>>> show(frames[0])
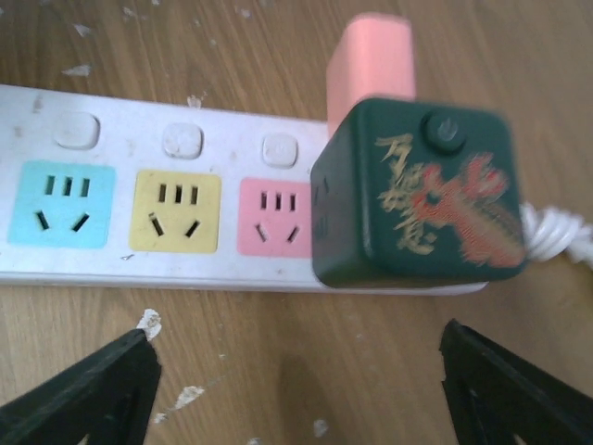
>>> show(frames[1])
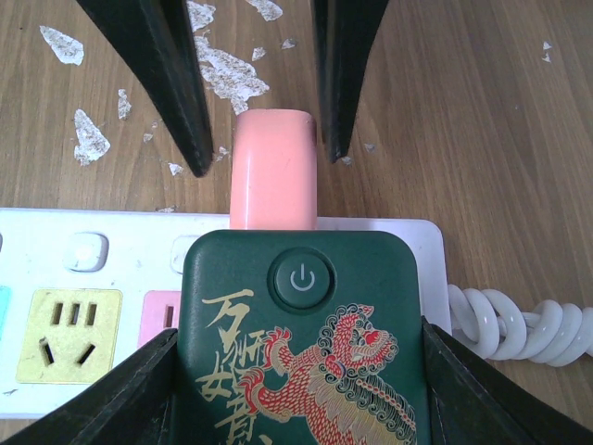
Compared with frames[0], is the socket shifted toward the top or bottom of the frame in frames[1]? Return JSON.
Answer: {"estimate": "bottom"}
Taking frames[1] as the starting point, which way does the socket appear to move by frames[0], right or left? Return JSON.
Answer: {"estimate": "right"}
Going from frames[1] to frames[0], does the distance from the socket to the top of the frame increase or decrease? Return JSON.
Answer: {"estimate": "decrease"}
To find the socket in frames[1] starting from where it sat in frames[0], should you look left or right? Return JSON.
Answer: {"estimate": "left"}
